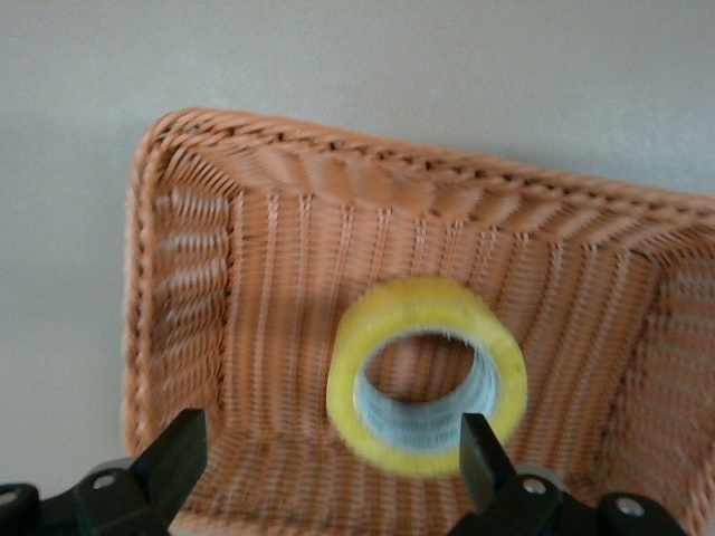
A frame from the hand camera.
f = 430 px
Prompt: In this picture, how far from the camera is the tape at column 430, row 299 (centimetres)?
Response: Depth: 23.7 centimetres.

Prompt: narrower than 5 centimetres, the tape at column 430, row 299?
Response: no

